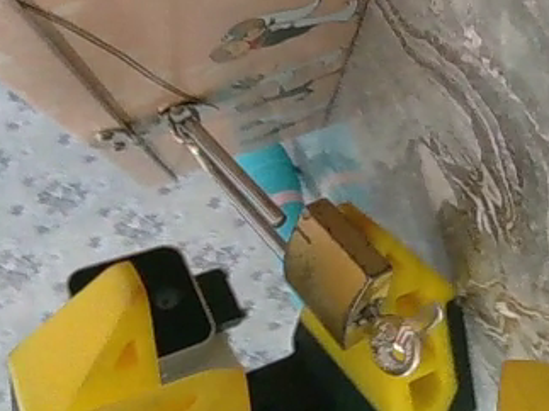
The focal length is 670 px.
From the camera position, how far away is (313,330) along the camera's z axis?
0.703 feet

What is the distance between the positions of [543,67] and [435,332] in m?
0.100

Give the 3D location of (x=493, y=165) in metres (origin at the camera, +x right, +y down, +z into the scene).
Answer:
(0.042, -0.007, 0.122)

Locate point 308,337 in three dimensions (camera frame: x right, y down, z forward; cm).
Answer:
(1.2, 4.2, 22.0)

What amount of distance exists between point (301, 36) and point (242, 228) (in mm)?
569

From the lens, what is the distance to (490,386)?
179 millimetres

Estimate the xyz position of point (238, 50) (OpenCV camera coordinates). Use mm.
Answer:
(-9, -39, 165)

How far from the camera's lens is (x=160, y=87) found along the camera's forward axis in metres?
0.170

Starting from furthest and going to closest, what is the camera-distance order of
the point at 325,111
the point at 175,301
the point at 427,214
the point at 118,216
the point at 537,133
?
1. the point at 118,216
2. the point at 325,111
3. the point at 175,301
4. the point at 427,214
5. the point at 537,133

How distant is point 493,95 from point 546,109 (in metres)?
0.018

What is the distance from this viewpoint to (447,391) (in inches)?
7.05

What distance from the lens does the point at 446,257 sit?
179 mm

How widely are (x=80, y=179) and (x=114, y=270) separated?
2.026ft

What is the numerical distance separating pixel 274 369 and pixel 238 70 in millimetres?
103

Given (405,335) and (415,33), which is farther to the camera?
(405,335)

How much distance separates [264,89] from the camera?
0.206 metres

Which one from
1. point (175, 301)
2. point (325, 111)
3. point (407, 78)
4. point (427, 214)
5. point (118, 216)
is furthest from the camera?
point (118, 216)

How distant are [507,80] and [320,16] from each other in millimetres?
70

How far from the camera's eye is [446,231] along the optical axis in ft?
0.559

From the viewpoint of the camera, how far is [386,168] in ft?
0.699

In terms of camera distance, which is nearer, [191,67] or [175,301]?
[191,67]

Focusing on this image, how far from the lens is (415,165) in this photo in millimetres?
176

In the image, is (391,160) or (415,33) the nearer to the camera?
(415,33)
